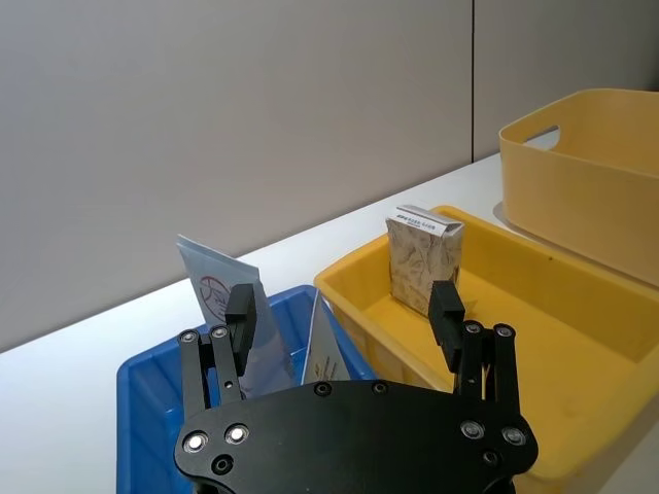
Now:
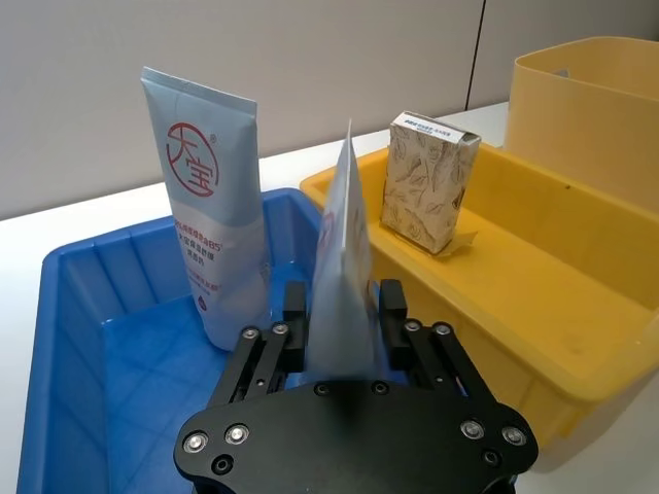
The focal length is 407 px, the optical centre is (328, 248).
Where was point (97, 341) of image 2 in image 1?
[161, 431]
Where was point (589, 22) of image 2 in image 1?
[583, 61]
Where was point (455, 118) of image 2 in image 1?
[462, 173]
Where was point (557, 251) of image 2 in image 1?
[553, 313]
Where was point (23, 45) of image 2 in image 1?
[88, 192]
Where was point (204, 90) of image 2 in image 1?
[221, 256]
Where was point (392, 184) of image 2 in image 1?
[396, 266]
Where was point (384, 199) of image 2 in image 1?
[391, 277]
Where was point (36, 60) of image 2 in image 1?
[98, 200]
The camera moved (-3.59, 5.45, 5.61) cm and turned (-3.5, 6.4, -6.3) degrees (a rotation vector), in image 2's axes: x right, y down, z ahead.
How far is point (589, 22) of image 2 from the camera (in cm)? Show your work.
In image 1: (583, 61)
Lens distortion: small
Corrected for the turn = (583, 61) rotated by (3.5, -6.4, 6.3) degrees = (549, 69)
Parallax in y = 69 - 22 = 47 px
Pixels from centre = 69 - 248 = -179 px
Depth = (focal length · move down - pixels from centre · move ahead) / parallax = (407 · 5.45 - (-179) · 5.61) / 47 = (2218.15 - (-1004.19)) / 47 = 3222.34 / 47 = 68.6 cm
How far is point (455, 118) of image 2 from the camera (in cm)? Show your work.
In image 1: (462, 173)
Lens distortion: small
Corrected for the turn = (462, 173) rotated by (3.5, -6.4, 6.3) degrees = (423, 162)
Parallax in y = 162 - 118 = 44 px
Pixels from centre = 162 - 248 = -86 px
Depth = (focal length · move down - pixels from centre · move ahead) / parallax = (407 · 5.45 - (-86) · 5.61) / 44 = (2218.15 - (-482.46)) / 44 = 2700.61 / 44 = 61.4 cm
